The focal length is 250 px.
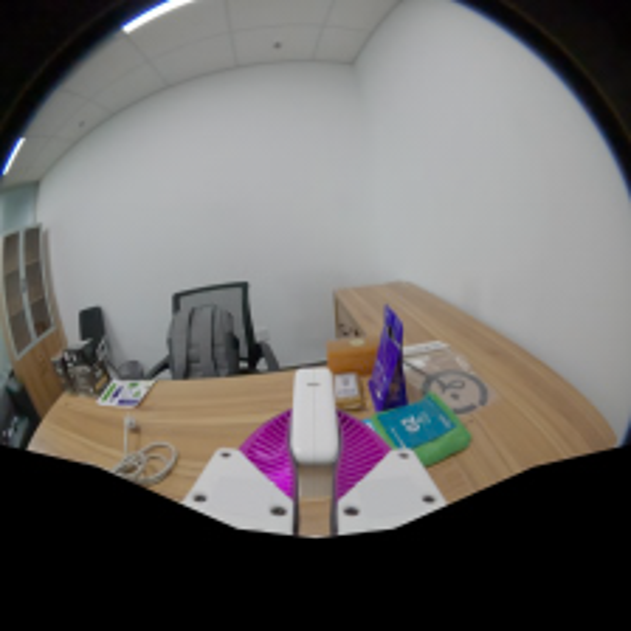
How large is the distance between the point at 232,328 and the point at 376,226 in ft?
3.822

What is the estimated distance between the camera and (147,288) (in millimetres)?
1483

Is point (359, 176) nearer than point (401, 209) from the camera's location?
No

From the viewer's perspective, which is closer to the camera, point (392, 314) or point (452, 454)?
point (452, 454)

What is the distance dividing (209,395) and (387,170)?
1488 mm

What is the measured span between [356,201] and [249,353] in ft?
3.898

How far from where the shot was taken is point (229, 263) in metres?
1.542

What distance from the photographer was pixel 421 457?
12.13 inches

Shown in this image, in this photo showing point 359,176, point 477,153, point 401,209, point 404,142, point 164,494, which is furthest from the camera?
point 359,176

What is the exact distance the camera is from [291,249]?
1.580 metres

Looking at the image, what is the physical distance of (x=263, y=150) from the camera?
1.326 metres

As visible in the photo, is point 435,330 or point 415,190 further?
point 415,190

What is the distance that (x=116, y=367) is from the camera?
1604mm

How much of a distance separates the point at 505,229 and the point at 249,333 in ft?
3.746

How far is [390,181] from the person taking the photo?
4.249 ft

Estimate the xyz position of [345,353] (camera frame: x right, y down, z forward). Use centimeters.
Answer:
(6.6, 8.8, 55.2)

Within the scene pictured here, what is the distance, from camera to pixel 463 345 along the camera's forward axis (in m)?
0.655

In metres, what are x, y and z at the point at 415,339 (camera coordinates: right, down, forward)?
(0.315, 0.078, 0.734)

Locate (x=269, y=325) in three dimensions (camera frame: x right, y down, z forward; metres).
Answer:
(-0.330, 0.075, 1.719)

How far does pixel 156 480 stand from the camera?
0.278 meters

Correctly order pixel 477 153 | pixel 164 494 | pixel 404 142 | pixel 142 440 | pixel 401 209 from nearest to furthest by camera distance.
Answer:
pixel 164 494 < pixel 142 440 < pixel 477 153 < pixel 404 142 < pixel 401 209

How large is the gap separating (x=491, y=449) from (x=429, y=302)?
2.747 feet

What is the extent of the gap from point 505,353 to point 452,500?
0.516m
